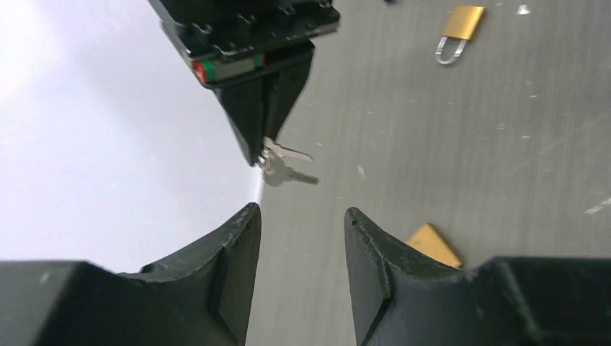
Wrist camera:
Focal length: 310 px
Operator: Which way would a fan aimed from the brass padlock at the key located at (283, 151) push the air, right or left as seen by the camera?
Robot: left
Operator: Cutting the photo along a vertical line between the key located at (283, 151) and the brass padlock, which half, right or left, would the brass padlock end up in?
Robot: right
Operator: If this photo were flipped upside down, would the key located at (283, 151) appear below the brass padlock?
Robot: no
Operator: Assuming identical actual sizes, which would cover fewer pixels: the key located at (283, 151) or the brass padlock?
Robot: the brass padlock
